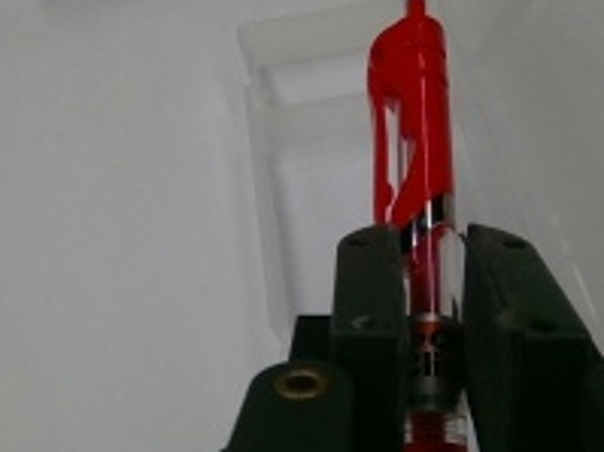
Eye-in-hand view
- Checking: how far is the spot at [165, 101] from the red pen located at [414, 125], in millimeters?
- Roughly 158 mm.
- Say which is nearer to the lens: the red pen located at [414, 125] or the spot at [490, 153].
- The red pen located at [414, 125].
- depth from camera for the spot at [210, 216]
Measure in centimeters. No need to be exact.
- Roughly 22 cm.
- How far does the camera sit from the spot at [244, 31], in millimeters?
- Roughly 253 mm.
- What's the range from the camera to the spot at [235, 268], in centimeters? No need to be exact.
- Roughly 20 cm.
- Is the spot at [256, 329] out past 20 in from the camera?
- No.
